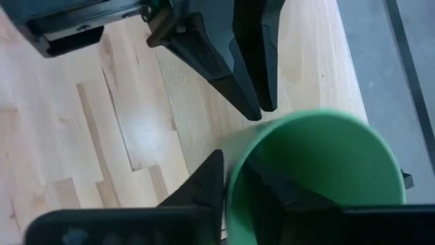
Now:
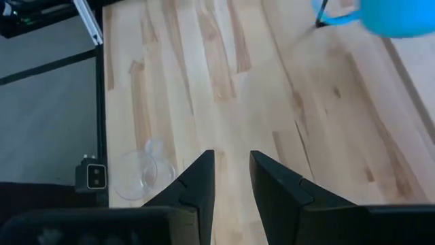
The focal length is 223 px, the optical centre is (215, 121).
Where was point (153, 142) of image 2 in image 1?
out of view
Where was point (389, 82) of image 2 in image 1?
hidden
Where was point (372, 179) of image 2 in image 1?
[176, 127]
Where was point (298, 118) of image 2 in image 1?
[106, 66]
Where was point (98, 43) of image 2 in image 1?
out of view
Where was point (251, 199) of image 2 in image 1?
[54, 159]
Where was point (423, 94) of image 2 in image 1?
hidden
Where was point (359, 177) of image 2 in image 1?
[165, 126]
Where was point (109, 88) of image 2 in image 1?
out of view
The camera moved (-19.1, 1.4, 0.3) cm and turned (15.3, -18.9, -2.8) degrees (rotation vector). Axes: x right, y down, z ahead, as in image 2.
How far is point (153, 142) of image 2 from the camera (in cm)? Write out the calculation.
Match in image 1: out of view, so can't triangulate
Estimated depth ≈ 42.7 cm
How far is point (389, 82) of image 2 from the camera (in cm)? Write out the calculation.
Match in image 1: hidden, so can't triangulate
Estimated depth ≈ 37.6 cm
